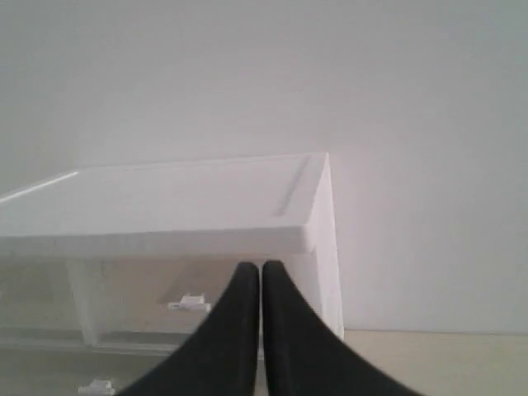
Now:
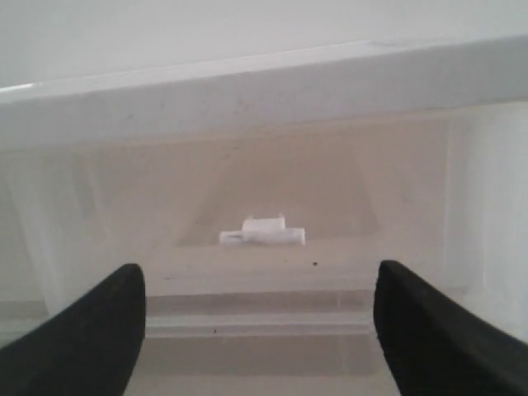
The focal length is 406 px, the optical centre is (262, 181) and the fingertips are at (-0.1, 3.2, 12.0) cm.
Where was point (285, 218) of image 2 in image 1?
[203, 296]
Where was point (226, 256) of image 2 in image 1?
[173, 314]
